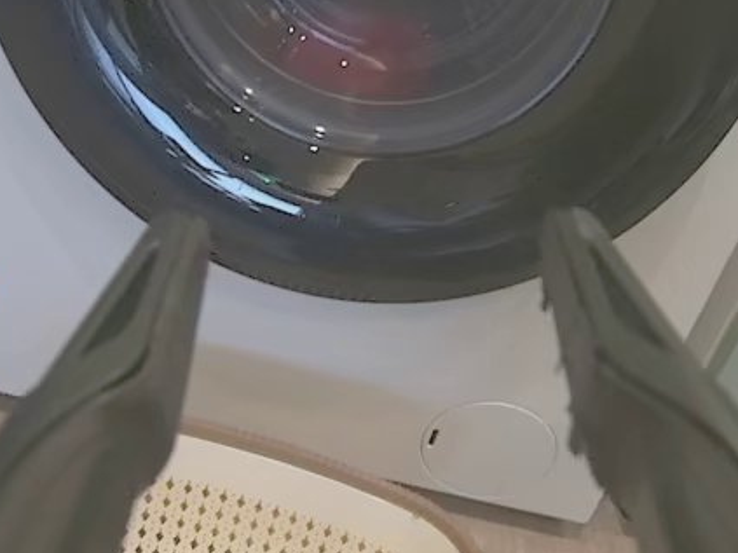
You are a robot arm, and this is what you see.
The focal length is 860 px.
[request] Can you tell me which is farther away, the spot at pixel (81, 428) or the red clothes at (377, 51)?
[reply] the red clothes at (377, 51)
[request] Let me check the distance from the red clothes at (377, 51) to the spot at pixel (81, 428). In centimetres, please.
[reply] about 50.9 cm
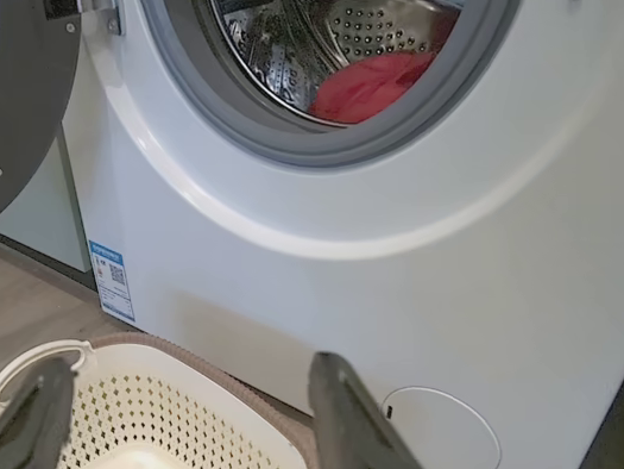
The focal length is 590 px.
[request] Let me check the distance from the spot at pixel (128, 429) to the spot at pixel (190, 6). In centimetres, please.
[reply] about 44.6 cm
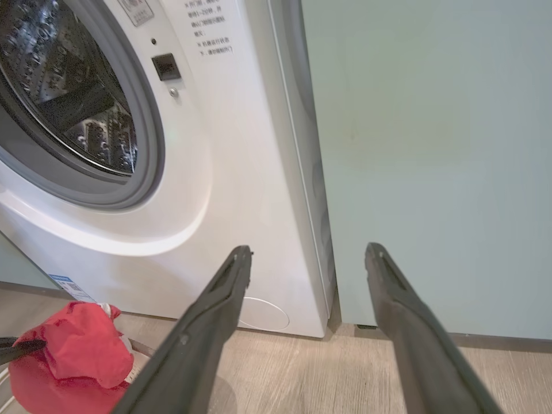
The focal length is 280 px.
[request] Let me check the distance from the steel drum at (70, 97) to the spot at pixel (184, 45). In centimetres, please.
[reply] about 48.7 cm
